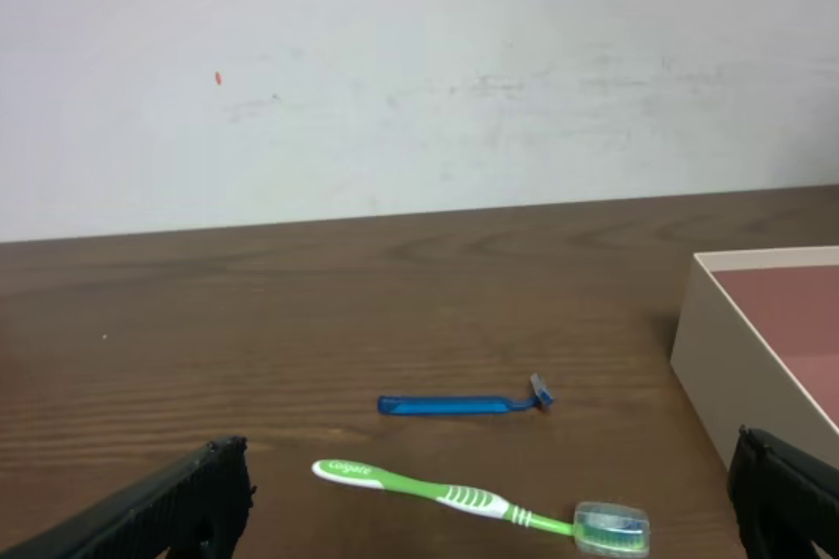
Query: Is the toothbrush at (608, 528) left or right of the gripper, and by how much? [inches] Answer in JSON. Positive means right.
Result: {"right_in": 2.5}
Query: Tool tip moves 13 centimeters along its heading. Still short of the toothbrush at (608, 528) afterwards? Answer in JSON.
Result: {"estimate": false}
